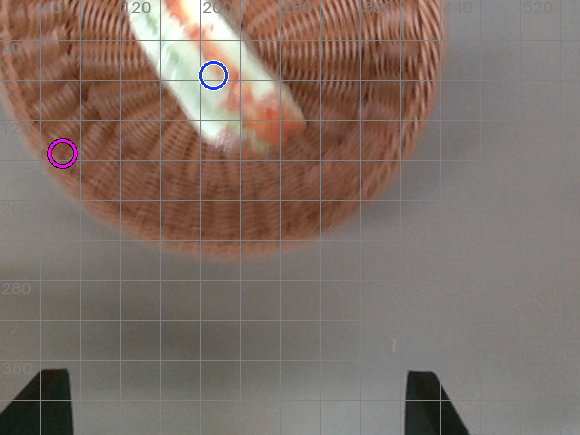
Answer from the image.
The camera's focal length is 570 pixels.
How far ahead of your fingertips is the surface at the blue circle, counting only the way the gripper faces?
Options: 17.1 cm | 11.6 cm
17.1 cm
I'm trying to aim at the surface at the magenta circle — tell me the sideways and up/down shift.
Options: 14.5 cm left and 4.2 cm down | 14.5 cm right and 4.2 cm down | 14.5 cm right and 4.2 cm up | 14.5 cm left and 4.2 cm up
14.5 cm left and 4.2 cm up
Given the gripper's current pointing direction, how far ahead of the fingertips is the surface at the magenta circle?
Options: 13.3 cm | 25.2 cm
25.2 cm
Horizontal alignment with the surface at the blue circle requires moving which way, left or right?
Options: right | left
left
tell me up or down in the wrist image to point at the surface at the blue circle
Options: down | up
up
